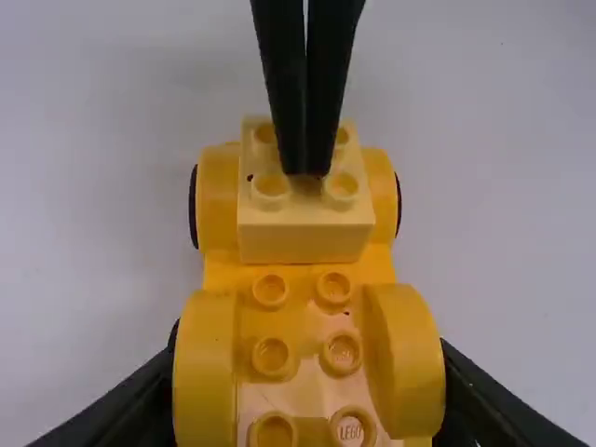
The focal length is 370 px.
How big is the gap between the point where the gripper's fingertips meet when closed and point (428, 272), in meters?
0.053

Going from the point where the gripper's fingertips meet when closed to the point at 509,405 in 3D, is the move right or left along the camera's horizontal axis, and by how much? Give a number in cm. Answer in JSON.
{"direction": "right", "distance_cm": 3.3}

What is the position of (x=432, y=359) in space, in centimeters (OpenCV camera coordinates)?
(2.4, 2.6, 7.0)

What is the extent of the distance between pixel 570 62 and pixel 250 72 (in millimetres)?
174

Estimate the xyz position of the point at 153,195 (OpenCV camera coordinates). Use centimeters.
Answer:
(-5.4, -1.1, 12.7)

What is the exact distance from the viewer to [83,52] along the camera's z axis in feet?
0.533

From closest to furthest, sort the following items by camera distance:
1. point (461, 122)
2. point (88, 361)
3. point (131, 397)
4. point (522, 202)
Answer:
point (131, 397) < point (88, 361) < point (522, 202) < point (461, 122)

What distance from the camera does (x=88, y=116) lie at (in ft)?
0.469

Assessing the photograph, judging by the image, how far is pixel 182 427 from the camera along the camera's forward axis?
0.216 feet

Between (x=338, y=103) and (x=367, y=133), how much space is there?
0.083 meters

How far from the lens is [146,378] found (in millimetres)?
68

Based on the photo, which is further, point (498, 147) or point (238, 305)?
point (498, 147)

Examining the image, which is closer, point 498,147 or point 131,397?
point 131,397

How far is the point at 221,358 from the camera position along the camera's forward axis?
0.221ft

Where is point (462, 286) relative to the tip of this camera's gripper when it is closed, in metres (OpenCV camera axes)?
(0.052, -0.015, 0.026)

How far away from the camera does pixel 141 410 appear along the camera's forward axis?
0.061m

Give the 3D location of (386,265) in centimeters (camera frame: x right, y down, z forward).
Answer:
(2.1, 1.0, 9.3)

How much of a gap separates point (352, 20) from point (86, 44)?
6.12 inches

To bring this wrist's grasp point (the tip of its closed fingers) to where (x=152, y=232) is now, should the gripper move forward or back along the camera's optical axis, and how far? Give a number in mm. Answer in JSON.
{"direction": "forward", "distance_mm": 25}

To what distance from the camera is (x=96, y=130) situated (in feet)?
0.459

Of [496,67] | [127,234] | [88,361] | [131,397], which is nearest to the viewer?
[131,397]

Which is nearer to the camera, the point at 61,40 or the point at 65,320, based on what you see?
the point at 65,320

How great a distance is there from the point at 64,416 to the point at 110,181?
7.5 cm

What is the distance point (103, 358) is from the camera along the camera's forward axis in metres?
0.099

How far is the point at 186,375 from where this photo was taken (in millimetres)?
66

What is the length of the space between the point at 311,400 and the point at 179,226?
7.4 cm
